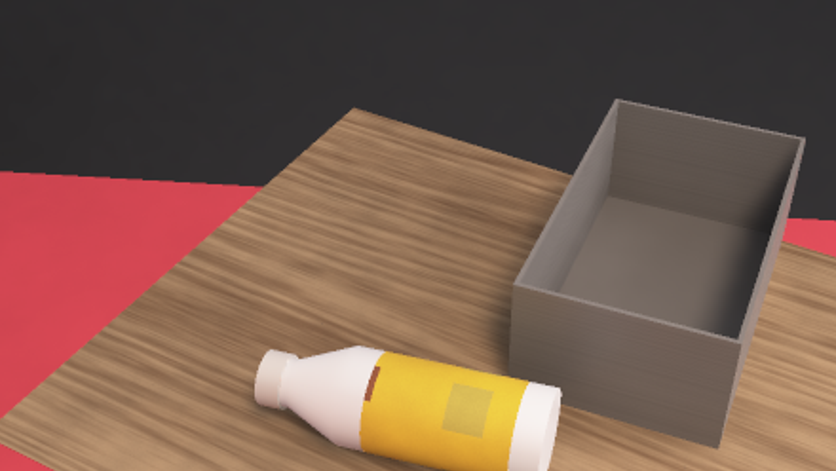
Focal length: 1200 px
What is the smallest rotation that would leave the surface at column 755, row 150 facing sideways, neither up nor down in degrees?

0°

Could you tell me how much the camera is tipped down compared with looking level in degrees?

38°

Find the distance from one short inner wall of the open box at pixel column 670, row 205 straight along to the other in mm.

190 millimeters

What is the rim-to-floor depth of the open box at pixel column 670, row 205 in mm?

74 millimeters

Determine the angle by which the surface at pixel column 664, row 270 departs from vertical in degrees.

90°

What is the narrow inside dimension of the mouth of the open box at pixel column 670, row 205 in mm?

113 millimeters

